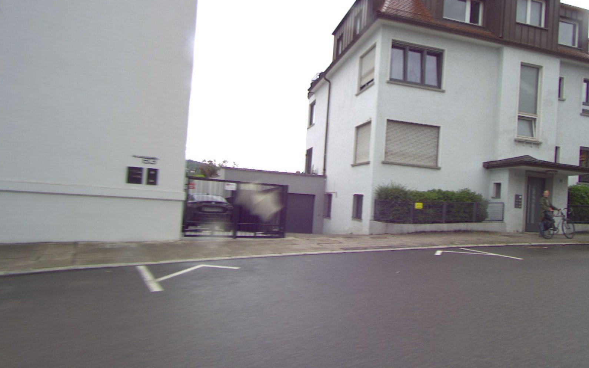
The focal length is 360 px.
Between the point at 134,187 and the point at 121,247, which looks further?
the point at 134,187

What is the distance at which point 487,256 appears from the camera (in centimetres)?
805

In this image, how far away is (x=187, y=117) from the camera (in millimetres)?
9925

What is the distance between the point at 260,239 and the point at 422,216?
21.5ft

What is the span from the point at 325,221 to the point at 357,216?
4.38m

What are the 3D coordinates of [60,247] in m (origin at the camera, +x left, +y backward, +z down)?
(4.66, -7.64, 1.22)

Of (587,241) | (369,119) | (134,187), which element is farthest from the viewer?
(369,119)

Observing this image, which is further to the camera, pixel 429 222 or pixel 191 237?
pixel 429 222

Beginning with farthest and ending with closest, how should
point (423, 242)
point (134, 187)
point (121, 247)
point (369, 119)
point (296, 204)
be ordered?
point (296, 204) > point (369, 119) > point (423, 242) > point (134, 187) > point (121, 247)

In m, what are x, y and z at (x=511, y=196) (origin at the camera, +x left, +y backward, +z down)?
(-8.53, -13.77, 0.47)

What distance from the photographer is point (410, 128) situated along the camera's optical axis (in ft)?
46.4

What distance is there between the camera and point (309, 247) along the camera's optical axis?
8.63 m

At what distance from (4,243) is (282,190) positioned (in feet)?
21.2

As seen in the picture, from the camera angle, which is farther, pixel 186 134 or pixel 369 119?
pixel 369 119

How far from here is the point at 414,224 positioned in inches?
497

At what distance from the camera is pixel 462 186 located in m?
13.9

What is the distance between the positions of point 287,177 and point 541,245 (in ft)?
39.3

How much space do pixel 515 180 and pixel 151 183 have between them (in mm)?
13041

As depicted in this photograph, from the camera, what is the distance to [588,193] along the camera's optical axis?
48.7ft

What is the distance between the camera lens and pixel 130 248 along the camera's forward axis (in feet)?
26.1

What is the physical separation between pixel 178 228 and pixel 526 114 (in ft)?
50.7

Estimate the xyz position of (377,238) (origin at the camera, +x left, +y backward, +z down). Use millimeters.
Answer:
(-2462, -10681, 1562)

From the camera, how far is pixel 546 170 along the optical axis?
13.8 metres
